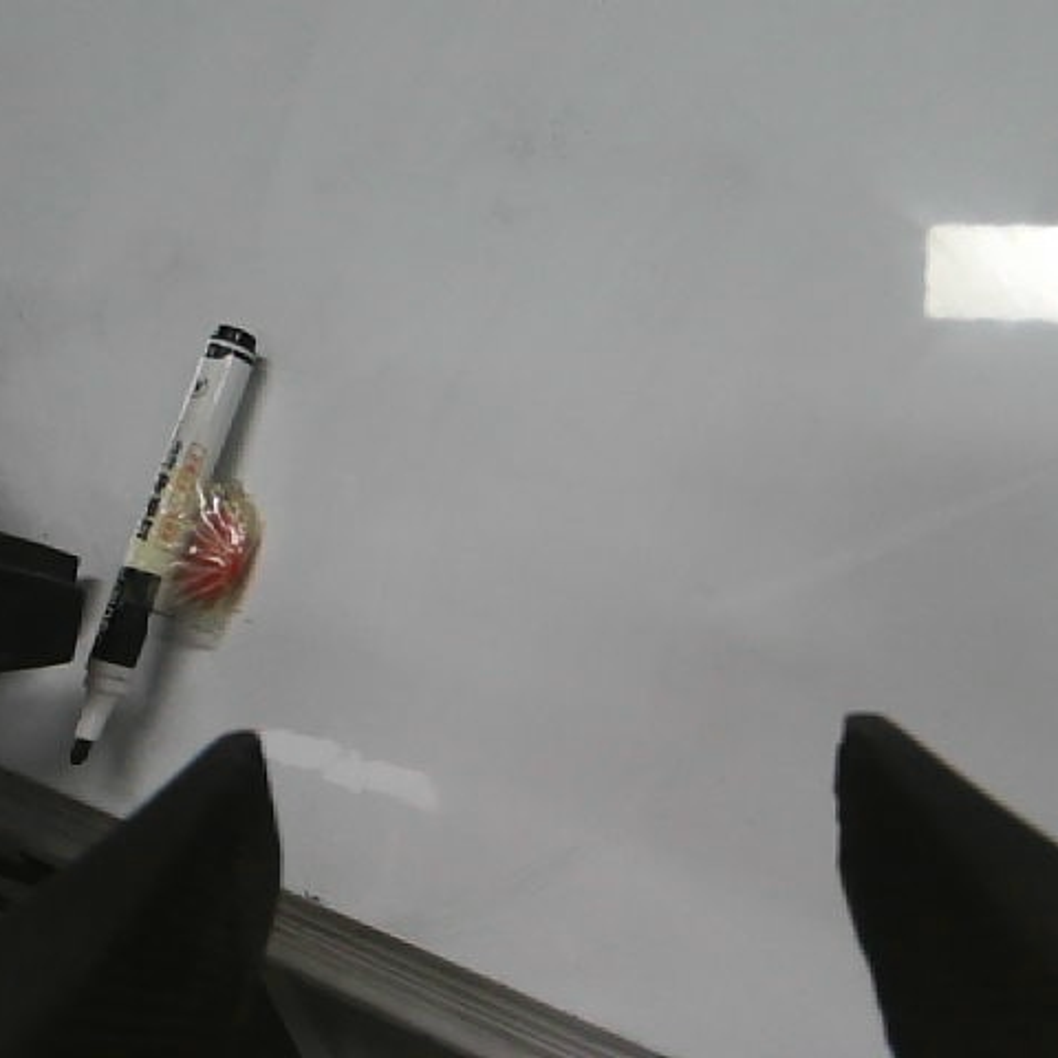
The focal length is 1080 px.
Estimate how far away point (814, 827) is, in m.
0.264
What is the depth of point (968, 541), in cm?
26.3
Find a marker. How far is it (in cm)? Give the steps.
Location: (228, 364)
Edge pixels: (70, 762), (241, 329)
Size in pixels = √((241 - 70)² + (762 - 329)²) = 466 px
Physical size ≈ 14.5 cm
Distance = focal length · physical size / size in pixels = 1080 · 14.5 / 466 = 33.6 cm
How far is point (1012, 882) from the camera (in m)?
0.079
